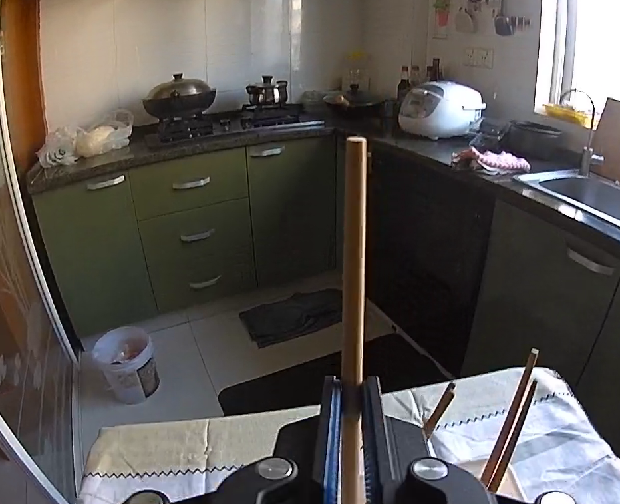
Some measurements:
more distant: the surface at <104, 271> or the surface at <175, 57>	The surface at <175, 57>.
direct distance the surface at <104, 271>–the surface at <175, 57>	1.07 m.
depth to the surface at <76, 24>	1.50 m.
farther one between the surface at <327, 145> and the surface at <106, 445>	The surface at <327, 145>.
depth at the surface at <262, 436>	0.42 m.
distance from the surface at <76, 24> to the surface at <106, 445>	1.93 m.
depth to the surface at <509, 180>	0.98 m.
